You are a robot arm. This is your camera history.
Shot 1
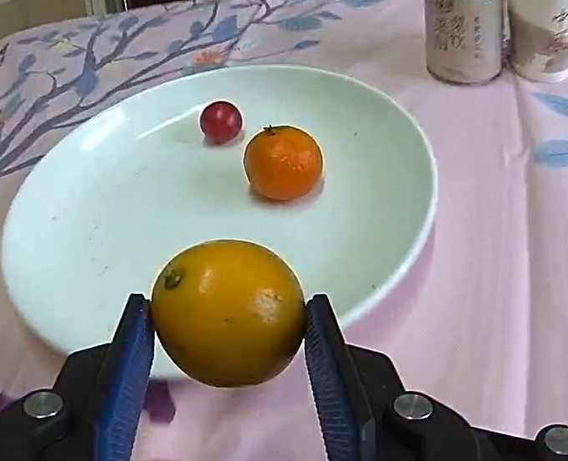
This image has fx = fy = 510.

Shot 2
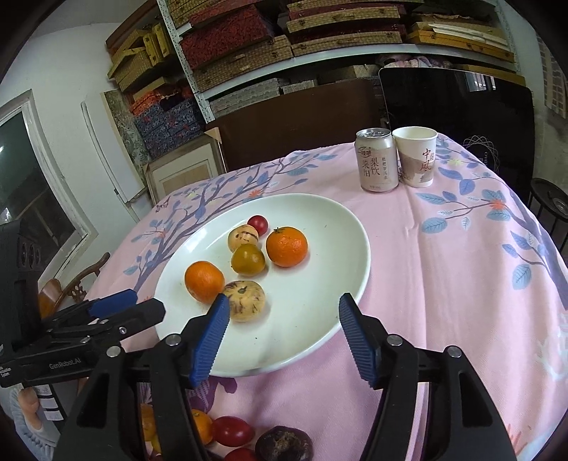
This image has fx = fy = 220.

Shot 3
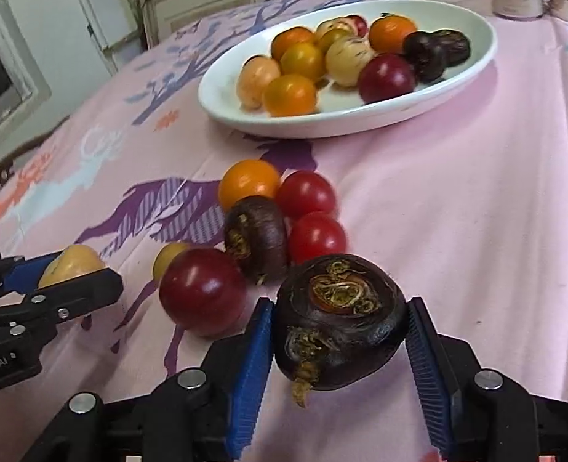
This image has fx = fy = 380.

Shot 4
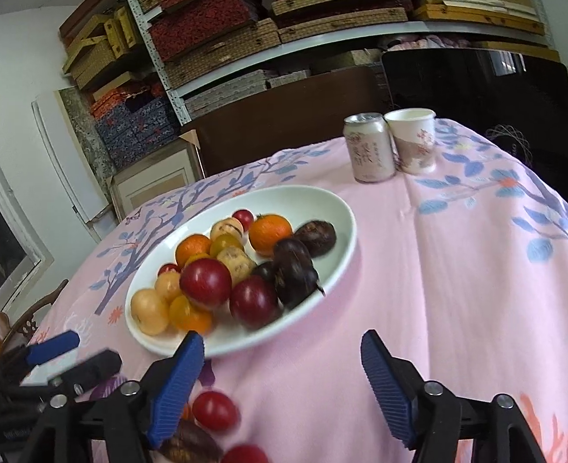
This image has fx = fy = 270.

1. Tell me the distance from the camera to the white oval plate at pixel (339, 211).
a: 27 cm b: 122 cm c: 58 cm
a: 27 cm
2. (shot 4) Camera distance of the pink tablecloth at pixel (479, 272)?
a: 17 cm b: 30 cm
a: 17 cm
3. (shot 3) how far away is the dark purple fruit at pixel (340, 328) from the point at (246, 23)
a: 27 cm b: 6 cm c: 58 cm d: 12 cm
c: 58 cm
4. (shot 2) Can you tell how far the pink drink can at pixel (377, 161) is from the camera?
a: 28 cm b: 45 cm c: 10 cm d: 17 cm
a: 28 cm
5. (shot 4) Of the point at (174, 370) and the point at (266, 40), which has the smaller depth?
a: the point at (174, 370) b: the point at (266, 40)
a: the point at (174, 370)
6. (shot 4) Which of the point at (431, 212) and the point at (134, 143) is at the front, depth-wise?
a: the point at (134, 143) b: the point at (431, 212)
b: the point at (431, 212)
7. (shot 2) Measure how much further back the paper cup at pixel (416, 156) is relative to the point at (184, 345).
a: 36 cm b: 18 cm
b: 18 cm
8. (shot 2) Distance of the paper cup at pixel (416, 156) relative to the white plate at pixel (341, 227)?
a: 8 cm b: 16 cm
b: 16 cm
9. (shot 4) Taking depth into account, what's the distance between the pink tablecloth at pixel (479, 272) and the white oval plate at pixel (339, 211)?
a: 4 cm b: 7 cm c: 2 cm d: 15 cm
d: 15 cm
